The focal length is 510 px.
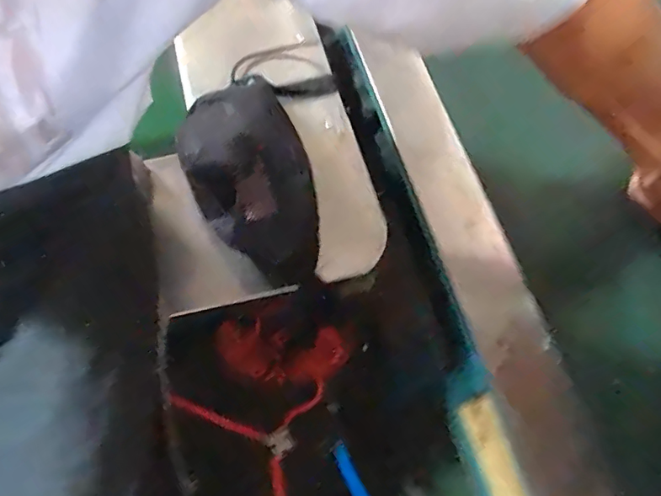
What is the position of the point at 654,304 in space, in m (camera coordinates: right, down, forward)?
(0.378, 0.066, 0.658)

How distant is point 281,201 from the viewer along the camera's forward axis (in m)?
0.59

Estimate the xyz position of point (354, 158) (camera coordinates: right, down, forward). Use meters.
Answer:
(0.029, -0.118, 0.681)

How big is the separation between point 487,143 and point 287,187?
1.004ft

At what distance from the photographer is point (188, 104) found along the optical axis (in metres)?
0.72

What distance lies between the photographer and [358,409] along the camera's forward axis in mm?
814

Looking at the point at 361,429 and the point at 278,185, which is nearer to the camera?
the point at 278,185

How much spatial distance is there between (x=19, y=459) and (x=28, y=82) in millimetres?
348

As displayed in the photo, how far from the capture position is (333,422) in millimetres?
823

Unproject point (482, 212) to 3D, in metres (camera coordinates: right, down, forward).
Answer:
(0.180, -0.043, 0.642)

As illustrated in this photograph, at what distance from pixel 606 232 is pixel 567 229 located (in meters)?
0.04

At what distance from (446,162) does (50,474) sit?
55.4cm

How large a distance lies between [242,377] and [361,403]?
0.648ft

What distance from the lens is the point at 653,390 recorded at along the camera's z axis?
2.096ft

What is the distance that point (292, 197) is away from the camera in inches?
23.13

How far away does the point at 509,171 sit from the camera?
0.73 m

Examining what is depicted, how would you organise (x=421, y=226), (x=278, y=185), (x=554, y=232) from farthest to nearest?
(x=554, y=232) > (x=421, y=226) > (x=278, y=185)

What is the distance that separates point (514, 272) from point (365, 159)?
228 millimetres

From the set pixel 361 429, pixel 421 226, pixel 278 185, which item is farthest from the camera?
pixel 361 429

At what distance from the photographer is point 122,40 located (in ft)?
0.87

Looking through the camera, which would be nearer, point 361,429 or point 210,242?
point 210,242

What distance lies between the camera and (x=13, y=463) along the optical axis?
0.43 metres
